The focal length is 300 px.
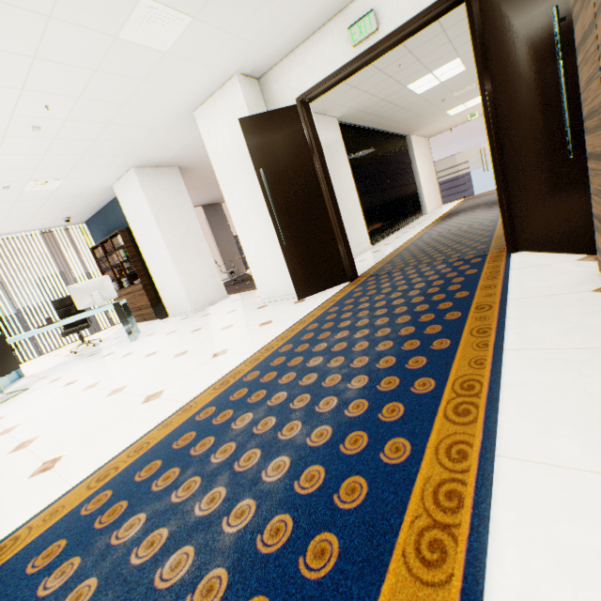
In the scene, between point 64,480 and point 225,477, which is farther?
point 64,480

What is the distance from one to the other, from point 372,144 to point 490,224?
4.89 meters

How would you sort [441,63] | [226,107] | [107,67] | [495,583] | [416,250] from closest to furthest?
[495,583] → [107,67] → [226,107] → [416,250] → [441,63]

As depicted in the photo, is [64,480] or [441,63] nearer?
[64,480]

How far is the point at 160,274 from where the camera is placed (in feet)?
21.3

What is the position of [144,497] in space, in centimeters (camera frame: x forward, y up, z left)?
(137, -90, 71)

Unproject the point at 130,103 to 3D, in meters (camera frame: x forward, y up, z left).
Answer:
(3.69, 2.41, 2.08)

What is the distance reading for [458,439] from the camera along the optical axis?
3.68ft

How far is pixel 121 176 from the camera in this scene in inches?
233

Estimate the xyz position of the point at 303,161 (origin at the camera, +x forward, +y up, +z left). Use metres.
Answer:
(4.02, 1.86, -0.04)

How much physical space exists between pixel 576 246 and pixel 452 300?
46.0 inches

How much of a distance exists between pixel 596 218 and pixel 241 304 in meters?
4.68

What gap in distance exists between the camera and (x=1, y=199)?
5.16 meters

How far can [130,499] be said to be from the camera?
1387 mm

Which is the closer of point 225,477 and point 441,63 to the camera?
point 225,477

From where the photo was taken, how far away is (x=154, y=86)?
138 inches

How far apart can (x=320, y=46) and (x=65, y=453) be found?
15.3 feet

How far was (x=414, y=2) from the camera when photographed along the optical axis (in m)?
2.92

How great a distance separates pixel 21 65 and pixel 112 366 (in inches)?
129

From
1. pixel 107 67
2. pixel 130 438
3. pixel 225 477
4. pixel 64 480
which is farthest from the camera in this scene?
pixel 107 67

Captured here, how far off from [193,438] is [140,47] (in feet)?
11.5

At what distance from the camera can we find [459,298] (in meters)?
2.45

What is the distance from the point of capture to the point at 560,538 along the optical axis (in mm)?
753
